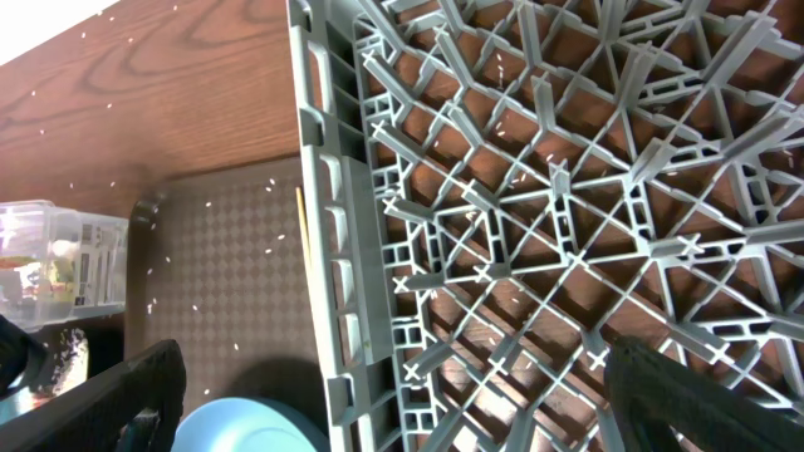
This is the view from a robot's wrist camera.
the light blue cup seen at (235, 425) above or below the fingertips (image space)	Below.
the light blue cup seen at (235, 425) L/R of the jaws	Left.
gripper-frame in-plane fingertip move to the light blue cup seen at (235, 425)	Left 156 mm, down 263 mm.
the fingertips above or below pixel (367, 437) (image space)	Above.
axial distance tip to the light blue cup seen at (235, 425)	198 mm.
